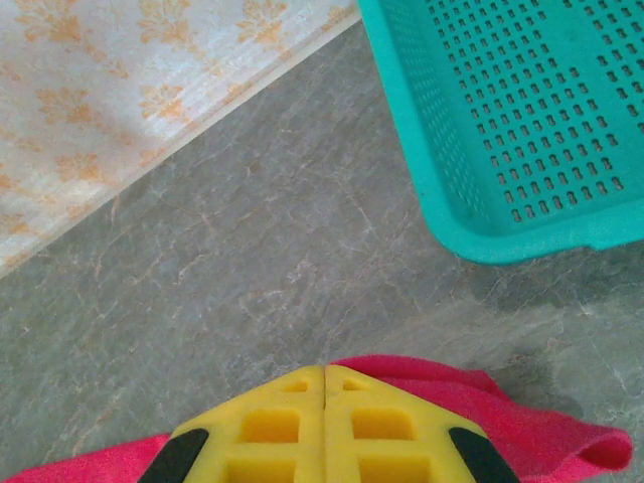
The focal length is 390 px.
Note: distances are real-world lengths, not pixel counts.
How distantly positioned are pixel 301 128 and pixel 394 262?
0.555 ft

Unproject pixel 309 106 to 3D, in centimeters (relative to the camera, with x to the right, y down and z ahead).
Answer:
(-1.7, -13.1, 39.1)

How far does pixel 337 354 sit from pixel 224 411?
0.805 feet

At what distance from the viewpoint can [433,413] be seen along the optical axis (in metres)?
0.069

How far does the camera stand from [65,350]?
44.9 cm

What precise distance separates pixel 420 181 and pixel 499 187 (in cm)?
11.1

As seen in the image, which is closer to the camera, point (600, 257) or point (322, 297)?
point (600, 257)

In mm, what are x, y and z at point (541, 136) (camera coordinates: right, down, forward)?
(155, -73, 281)

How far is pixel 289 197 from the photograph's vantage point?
37.0cm

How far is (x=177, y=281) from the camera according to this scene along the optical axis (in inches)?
15.84

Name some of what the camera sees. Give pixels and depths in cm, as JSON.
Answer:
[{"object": "patterned cloth backdrop", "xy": [122, 82], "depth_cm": 40.5}]

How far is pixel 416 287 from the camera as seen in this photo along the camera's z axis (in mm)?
294

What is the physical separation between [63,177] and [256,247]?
11.52 inches

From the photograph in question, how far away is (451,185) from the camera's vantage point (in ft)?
0.704

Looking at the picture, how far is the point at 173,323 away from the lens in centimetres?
38.9

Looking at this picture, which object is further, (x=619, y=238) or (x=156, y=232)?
(x=156, y=232)

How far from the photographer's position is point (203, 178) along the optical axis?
1.404 feet
